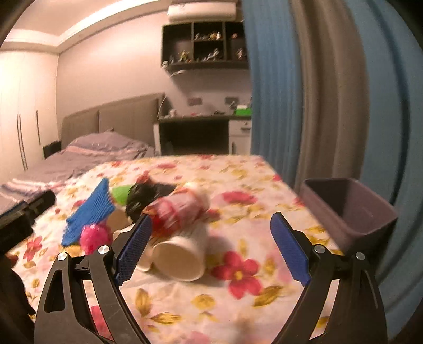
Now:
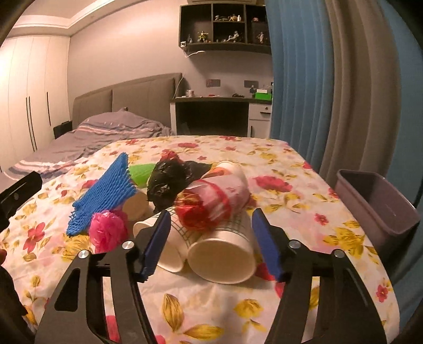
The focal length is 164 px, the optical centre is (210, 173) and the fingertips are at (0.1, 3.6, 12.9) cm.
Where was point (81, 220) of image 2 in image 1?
[73, 233]
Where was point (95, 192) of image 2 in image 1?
[83, 210]
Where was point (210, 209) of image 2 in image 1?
[164, 221]
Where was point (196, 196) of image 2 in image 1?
[154, 210]
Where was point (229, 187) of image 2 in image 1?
[179, 203]
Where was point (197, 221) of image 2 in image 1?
[157, 230]
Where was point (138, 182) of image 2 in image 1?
[121, 200]
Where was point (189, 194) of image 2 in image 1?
[150, 209]
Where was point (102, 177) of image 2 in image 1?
[89, 197]
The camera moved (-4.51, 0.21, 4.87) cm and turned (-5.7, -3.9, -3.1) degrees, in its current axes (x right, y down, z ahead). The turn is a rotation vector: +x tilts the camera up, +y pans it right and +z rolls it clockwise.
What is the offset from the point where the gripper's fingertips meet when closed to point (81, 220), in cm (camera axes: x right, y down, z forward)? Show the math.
Same point in image 1: (73, 233)
Lens distortion: too large to triangulate
Depth by eye ~ 20.4 cm
Right of the camera ~ -22.0 cm
Down from the camera ~ 8.0 cm
From the fingertips = (right, down, depth) - fingertips = (-22.0, 8.0, 20.4) - (0.1, 3.6, 12.9) = (-22.1, 4.4, 7.5) cm
Would closing now pinch that exact spot? no
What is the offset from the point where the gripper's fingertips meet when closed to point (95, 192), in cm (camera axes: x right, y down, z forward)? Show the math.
Same point in image 1: (83, 210)
Lens distortion: too large to triangulate
Depth by eye ~ 21.7 cm
Right of the camera ~ -18.9 cm
Down from the camera ~ 3.2 cm
From the fingertips = (right, down, depth) - fingertips = (-18.9, 3.2, 21.7) - (0.1, 3.6, 12.9) = (-19.0, -0.4, 8.8) cm
Would closing now pinch that exact spot? no
